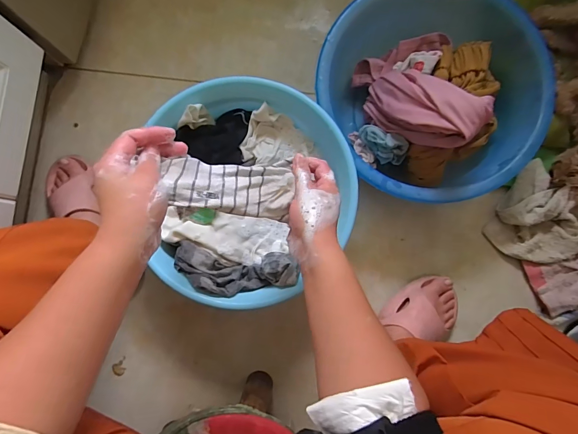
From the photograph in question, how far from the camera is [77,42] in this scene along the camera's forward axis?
635 mm

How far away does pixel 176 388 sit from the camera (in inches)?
24.03

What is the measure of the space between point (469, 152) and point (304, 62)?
35.3 centimetres

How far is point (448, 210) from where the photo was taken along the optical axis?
65.2cm

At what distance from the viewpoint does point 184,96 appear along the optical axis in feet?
1.706

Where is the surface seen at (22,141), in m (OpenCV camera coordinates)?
(-0.409, -0.116, 0.525)

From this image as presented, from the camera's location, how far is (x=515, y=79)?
0.574m

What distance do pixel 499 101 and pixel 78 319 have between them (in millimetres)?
687

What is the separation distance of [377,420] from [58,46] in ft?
2.430

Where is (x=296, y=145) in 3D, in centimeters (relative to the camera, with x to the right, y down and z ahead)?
(1.3, -12.1, 57.7)

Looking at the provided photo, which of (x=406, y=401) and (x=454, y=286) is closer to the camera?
(x=406, y=401)

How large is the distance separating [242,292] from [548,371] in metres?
0.373

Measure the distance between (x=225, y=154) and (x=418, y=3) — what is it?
410 millimetres

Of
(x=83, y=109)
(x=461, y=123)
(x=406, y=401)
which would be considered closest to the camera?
(x=406, y=401)

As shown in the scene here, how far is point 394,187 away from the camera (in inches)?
20.73

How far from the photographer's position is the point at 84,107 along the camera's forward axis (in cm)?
65.4

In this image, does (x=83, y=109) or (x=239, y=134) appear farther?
(x=83, y=109)

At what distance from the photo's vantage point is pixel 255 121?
57.1 centimetres

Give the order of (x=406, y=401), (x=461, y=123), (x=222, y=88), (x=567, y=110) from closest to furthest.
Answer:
(x=406, y=401) → (x=461, y=123) → (x=222, y=88) → (x=567, y=110)

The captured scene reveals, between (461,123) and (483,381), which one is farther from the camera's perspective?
(461,123)

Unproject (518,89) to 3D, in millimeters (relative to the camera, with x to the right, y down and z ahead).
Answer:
(383, -213, 570)

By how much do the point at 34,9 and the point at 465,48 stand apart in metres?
0.718

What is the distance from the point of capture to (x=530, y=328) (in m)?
0.440
